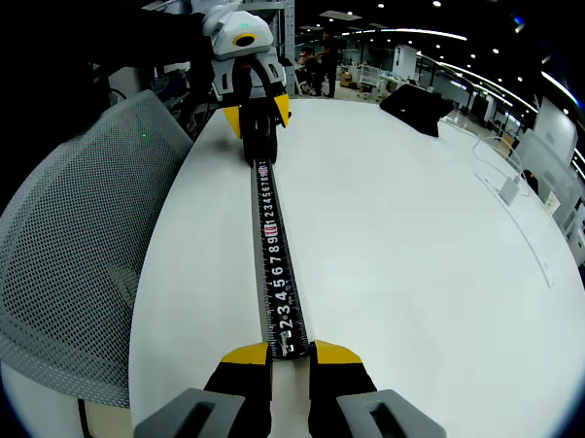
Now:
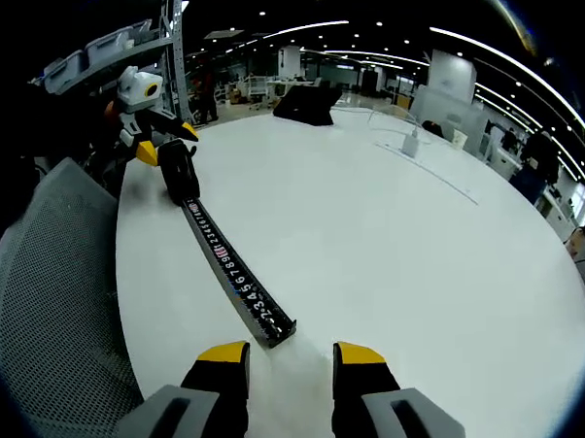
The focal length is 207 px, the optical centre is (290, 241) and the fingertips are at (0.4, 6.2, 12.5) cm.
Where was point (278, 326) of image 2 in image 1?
[292, 344]
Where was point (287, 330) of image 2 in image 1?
[298, 353]
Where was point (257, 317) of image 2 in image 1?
[274, 323]
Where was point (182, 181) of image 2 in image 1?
[259, 139]
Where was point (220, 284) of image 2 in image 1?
[254, 263]
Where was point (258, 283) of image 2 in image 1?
[293, 282]
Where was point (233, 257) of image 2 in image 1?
[281, 241]
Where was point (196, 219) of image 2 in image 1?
[261, 184]
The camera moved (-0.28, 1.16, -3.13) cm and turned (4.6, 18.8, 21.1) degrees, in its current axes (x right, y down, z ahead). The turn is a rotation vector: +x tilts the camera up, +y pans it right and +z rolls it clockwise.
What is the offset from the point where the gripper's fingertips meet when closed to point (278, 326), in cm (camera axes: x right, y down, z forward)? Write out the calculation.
Match in image 1: (292, 344)
Lens distortion: small
Corrected for the turn = (292, 344) rotated by (-4.6, -18.8, -21.1) degrees = (266, 372)
Parallax in y = 372 − 326 = 46 px
Pixels from centre = 372 − 241 = 131 px
Depth = (focal length × move down − pixels from centre × move ahead) ÷ parallax = (207 × 1.16 − 131 × (-3.13)) ÷ 46 = (240.12 − (-410.03)) ÷ 46 = 650.15 ÷ 46 = 14.1 cm
Right of the camera ≈ -0.9 cm
Down from the camera ≈ 6.2 cm
Offset = (right, down, depth) − fingertips = (-0.9, 6.2, 14.1) − (0.4, 6.2, 12.5) = (-1.3, 0.0, 1.6) cm
Between the fingers? no
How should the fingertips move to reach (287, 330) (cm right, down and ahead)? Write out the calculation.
Match in image 1: (298, 353)
Lens distortion: large, but it has little effect on this depth
Corrected for the turn = (298, 353) rotated by (-4.6, -18.8, -21.1) degrees = (275, 378)
Parallax in y = 378 − 330 = 48 px
Pixels from centre = 378 − 241 = 137 px
Depth = (focal length × move down − pixels from centre × move ahead) ÷ parallax = (207 × 1.16 − 137 × (-3.13)) ÷ 48 = (240.12 − (-428.81)) ÷ 48 = 668.93 ÷ 48 = 13.9 cm
Right of the camera ≈ -0.3 cm
Down from the camera ≈ 6.4 cm
Offset = (right, down, depth) − fingertips = (-0.3, 6.4, 13.9) − (0.4, 6.2, 12.5) = (-0.7, 0.2, 1.4) cm
Between the fingers? maybe
